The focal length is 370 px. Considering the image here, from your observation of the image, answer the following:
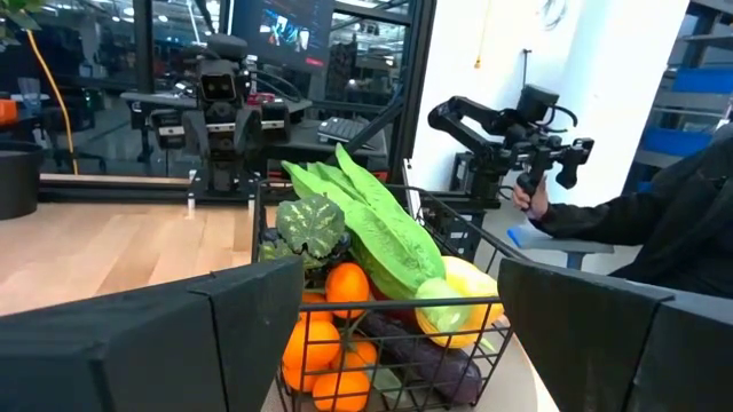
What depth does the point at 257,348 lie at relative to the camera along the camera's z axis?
0.079 meters

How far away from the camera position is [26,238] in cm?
50.8

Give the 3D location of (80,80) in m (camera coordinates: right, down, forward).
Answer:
(-1.801, -0.794, 2.286)

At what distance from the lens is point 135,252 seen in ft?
1.677

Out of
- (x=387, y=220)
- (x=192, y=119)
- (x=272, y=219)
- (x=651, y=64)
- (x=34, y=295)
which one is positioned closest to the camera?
(x=387, y=220)

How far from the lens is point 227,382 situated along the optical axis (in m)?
0.068

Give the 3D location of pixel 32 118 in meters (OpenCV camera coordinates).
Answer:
(-1.695, -0.451, 1.845)

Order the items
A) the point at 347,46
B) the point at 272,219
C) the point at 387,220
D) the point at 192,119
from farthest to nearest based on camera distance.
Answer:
the point at 347,46
the point at 272,219
the point at 192,119
the point at 387,220

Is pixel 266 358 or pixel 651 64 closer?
pixel 266 358

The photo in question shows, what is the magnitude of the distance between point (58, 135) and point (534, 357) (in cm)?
254.1

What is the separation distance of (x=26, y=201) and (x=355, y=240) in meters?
0.588

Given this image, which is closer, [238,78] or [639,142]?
[238,78]

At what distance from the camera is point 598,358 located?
0.237 ft

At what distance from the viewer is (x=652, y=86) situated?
1823 millimetres

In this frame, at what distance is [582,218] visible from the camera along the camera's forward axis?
76.5cm

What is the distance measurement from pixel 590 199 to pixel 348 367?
202.2 centimetres

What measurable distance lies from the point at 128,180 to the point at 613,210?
0.987 meters

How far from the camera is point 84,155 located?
2369 millimetres

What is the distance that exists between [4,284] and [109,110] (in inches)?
96.78

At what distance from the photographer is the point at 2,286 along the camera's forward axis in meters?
0.403

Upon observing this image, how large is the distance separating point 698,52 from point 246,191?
252.5 centimetres

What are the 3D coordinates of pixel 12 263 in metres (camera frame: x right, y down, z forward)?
(-0.434, 0.068, 0.445)

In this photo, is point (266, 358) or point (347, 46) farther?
point (347, 46)
